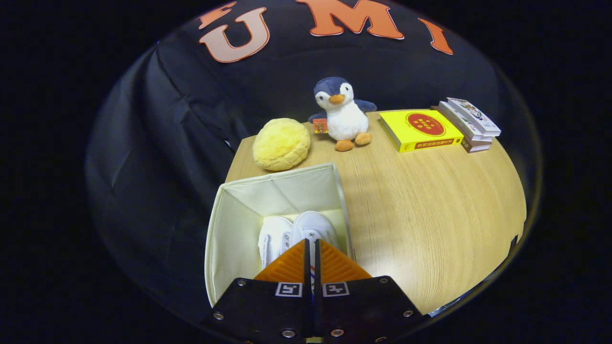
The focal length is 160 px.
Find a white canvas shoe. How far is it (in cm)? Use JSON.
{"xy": [275, 234], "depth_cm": 26.4}
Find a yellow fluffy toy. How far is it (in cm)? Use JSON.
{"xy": [281, 146], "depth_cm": 35.6}
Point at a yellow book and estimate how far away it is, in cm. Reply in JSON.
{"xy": [419, 129], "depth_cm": 35.9}
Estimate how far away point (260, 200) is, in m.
0.252
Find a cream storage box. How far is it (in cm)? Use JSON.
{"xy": [281, 194], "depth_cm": 23.8}
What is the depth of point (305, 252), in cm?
11.5
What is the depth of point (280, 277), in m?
0.082
